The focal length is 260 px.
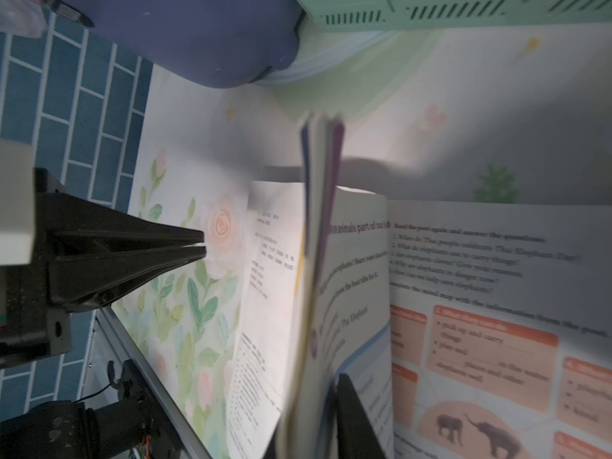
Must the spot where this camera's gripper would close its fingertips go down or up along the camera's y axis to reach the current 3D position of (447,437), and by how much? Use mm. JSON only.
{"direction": "down", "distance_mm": 66}

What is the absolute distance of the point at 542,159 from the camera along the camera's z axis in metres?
0.14

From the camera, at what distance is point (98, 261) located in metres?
0.13

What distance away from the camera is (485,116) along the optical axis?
0.16 meters

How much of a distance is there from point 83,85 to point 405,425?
26.07 inches

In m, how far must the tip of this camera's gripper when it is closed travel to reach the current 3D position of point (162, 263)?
0.11

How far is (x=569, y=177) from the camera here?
0.13m

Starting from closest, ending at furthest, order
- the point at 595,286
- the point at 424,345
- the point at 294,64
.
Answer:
1. the point at 595,286
2. the point at 424,345
3. the point at 294,64

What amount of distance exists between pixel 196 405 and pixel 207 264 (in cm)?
16.4

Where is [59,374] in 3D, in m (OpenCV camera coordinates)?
(-0.528, 0.290, 0.559)

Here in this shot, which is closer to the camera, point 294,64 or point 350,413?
point 350,413

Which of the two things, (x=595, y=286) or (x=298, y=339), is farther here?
(x=595, y=286)

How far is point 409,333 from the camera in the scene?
0.560ft

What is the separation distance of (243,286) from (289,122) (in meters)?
0.17

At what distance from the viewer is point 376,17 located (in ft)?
0.63

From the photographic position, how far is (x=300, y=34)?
261mm

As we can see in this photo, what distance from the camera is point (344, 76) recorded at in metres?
0.23

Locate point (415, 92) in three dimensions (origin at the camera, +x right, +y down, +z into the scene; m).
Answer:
(0.080, -0.092, 0.186)

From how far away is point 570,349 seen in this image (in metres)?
0.12

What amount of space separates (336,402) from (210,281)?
0.892 feet

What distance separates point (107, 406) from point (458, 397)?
45.2 centimetres

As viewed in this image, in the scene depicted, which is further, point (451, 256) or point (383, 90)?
point (383, 90)

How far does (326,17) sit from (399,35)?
63 mm

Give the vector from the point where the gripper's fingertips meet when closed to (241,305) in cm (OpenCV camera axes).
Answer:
(-7.4, 2.6, 18.9)

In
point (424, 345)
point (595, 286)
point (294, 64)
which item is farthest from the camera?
point (294, 64)

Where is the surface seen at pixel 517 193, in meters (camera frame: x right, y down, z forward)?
(0.121, -0.019, 0.145)

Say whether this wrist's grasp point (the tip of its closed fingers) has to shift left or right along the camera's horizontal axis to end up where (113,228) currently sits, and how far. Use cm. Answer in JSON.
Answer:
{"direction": "left", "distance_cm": 10.5}
